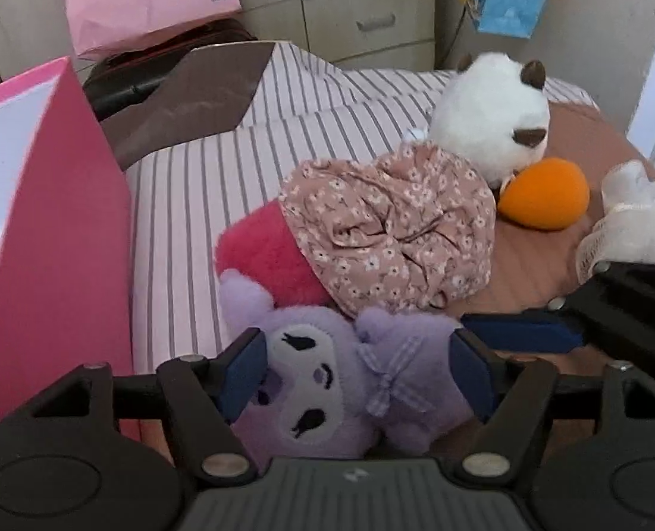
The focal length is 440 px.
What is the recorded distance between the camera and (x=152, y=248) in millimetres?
257

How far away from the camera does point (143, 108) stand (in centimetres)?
40.7

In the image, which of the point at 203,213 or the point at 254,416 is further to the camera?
the point at 203,213

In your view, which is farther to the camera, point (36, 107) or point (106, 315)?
point (36, 107)

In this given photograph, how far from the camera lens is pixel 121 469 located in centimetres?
5.7

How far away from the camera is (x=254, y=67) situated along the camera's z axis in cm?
42.2

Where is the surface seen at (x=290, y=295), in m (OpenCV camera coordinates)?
(-0.017, 0.014, 0.200)

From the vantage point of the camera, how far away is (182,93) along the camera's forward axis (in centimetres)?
40.6

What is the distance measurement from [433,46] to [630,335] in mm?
1147

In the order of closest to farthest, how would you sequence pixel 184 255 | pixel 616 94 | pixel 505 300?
pixel 505 300
pixel 184 255
pixel 616 94

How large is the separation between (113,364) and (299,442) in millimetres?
97

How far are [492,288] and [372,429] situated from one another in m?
0.103

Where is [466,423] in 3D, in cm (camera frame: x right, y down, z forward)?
(5.9, 7.0, 17.8)

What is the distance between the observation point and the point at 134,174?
11.81 inches

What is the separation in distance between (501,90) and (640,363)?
16.2 cm

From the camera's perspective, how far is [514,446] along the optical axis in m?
0.066

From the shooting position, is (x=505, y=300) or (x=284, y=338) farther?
(x=505, y=300)

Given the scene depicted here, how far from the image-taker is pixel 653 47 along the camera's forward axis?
41.7cm

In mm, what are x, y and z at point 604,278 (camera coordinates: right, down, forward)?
(109, 7, 152)

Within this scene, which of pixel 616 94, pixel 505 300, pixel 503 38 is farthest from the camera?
pixel 503 38

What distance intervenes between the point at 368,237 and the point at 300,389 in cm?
7.3

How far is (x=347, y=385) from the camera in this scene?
6.29 inches
